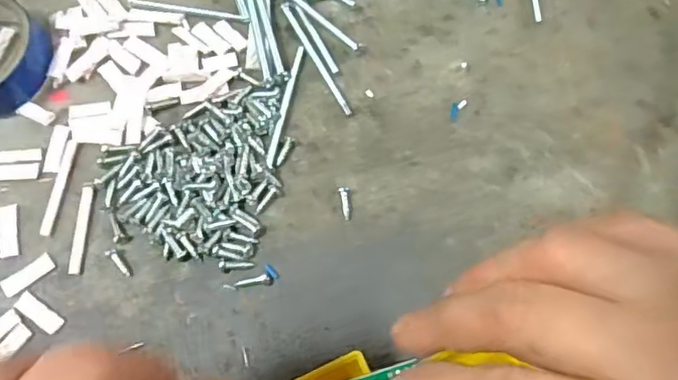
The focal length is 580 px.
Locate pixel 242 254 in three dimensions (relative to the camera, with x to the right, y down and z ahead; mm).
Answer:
(-39, 26, 235)

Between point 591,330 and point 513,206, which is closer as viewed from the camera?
point 591,330

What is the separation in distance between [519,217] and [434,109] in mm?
60

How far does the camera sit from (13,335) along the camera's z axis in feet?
0.742

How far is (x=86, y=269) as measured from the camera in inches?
9.28

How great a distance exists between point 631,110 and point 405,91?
10.1 cm

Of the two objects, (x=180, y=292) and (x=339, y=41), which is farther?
(x=339, y=41)

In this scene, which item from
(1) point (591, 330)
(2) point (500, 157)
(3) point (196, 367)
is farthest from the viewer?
(2) point (500, 157)

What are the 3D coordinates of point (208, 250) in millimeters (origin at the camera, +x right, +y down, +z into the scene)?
(-53, 25, 235)

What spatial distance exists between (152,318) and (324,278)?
0.230ft

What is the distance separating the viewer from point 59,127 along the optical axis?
9.91 inches

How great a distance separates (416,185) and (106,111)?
0.458 ft

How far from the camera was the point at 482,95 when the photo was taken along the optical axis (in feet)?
0.850

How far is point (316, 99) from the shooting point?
0.259m

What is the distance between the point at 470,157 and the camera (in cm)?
25.1

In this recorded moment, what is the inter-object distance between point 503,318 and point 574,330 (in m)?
0.017

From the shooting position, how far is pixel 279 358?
224mm

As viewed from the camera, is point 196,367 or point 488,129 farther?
point 488,129

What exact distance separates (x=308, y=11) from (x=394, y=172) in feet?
0.284

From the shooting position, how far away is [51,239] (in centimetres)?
23.9

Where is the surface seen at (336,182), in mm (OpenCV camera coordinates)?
(-1, -3, 247)

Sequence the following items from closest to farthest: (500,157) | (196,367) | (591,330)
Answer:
1. (591,330)
2. (196,367)
3. (500,157)

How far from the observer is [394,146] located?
9.94 inches
